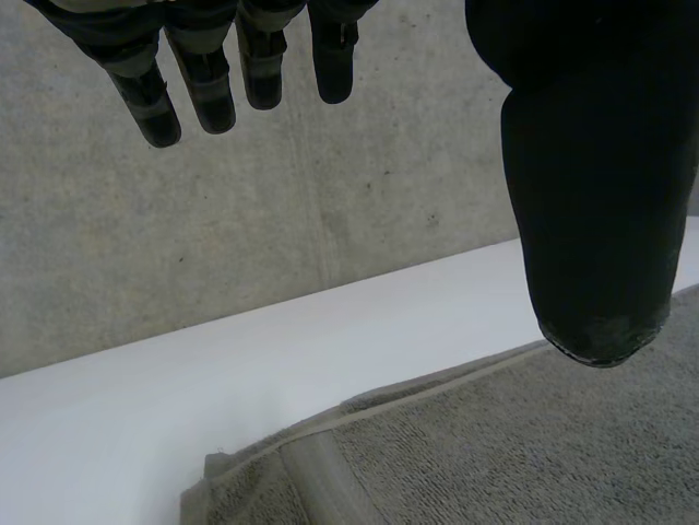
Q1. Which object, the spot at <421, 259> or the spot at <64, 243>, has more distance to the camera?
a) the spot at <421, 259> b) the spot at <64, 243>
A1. a)

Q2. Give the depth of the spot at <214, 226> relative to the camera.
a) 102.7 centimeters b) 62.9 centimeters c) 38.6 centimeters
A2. b)

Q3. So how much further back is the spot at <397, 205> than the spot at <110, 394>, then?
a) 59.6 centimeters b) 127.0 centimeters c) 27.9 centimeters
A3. c)

